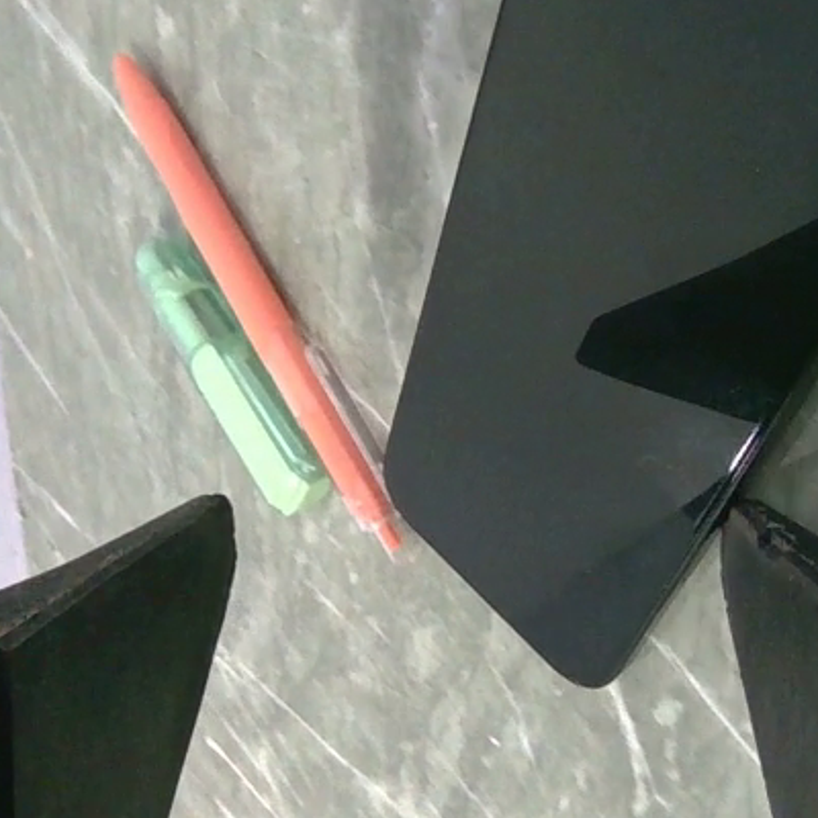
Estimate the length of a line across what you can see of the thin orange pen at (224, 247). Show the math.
Physical size ~ 14.6 cm
Edge pixels: (116, 55), (395, 549)
Apparent size = sqrt((395 - 116)**2 + (549 - 55)**2) = 567 px
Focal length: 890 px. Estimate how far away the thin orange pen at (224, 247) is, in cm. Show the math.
Depth = focal length * physical size / apparent size = 890 * 14.6 / 567 = 22.9 cm
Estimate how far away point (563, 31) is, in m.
0.137
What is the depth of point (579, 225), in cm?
14.7
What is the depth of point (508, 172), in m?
0.154
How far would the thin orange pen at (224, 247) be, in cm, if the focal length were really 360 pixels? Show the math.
Depth = focal length * physical size / apparent size = 360 * 14.6 / 567 = 9.3 cm
